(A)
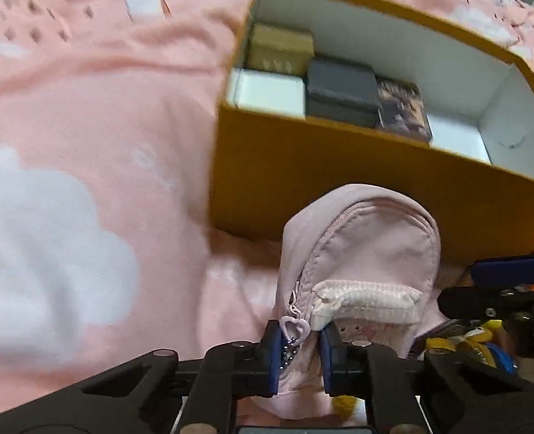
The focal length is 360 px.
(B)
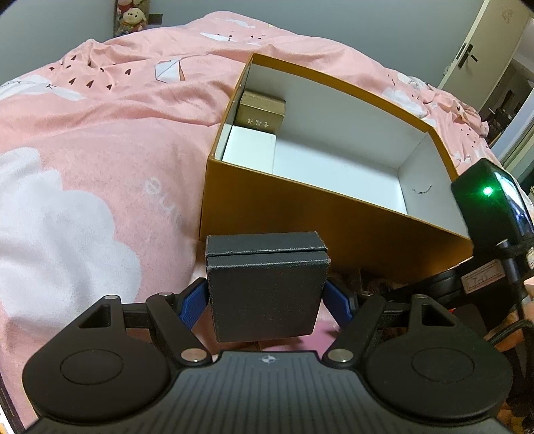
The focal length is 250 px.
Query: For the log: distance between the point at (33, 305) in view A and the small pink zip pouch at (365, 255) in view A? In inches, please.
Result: approx 5.5 in
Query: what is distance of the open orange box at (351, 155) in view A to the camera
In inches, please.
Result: The depth is 7.1 in.
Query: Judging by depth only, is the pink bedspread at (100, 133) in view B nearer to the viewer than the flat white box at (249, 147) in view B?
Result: Yes.
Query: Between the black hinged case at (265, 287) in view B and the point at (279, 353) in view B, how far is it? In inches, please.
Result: ~2.8 in
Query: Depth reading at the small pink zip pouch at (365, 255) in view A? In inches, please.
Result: Maybe 6.0 in.
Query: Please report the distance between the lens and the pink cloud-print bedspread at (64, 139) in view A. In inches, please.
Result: Roughly 6.4 in from the viewpoint.
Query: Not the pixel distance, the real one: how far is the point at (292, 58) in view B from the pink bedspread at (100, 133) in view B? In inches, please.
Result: ~18.8 in
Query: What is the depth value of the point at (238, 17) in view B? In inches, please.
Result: Depth: 31.4 in.
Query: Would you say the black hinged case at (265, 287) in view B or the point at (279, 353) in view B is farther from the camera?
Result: Probably the black hinged case at (265, 287) in view B.
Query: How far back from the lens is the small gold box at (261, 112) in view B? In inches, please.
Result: About 11.5 in.
